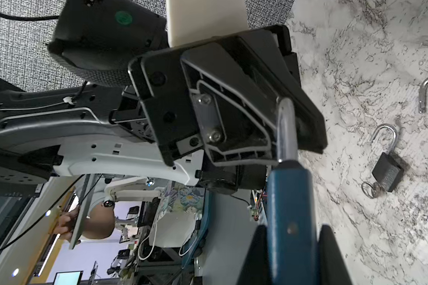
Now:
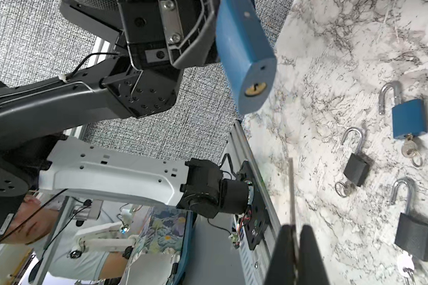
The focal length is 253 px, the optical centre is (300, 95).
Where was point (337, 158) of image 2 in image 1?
[364, 152]
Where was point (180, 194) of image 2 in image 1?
[197, 180]
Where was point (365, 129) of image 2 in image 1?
[400, 126]
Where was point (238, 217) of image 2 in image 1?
[256, 192]
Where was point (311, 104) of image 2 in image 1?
[333, 85]
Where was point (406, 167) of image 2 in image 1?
out of view
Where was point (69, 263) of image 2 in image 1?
[104, 210]
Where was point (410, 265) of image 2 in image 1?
out of view
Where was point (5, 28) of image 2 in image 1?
out of view
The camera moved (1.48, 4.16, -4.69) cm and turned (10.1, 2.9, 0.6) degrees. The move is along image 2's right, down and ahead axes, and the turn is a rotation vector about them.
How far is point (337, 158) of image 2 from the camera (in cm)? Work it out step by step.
Same point in image 1: (364, 152)
Lens distortion: small, but non-square pixels can throw off triangulation
Depth by eye ≈ 36.4 cm
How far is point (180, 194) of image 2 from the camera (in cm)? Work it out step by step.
Same point in image 1: (197, 180)
Lens distortion: small, but non-square pixels can throw off triangulation
Depth by eye ≈ 44.4 cm
